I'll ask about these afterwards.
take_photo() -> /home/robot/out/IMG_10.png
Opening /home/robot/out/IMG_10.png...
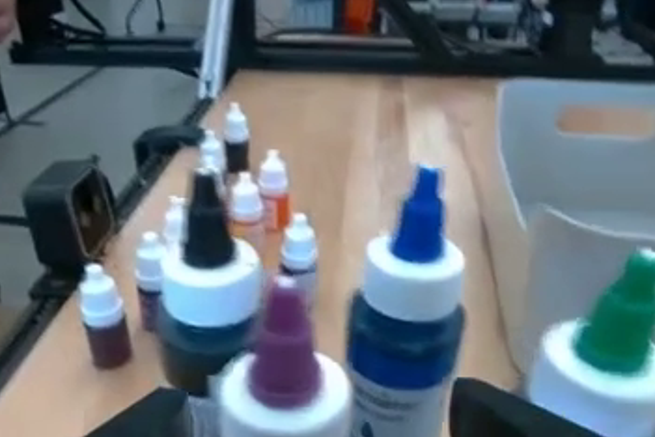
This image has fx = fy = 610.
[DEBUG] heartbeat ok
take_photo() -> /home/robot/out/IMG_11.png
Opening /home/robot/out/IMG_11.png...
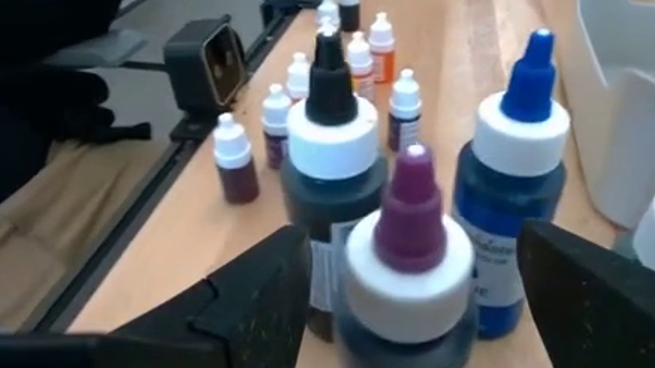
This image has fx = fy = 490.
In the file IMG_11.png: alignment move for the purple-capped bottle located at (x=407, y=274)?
0.3 cm left / 0.4 cm down.
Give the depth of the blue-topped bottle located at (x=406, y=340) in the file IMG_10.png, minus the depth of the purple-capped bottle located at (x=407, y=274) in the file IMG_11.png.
6.7 cm.
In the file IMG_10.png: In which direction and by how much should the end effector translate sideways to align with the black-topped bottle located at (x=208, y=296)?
2.6 cm left.
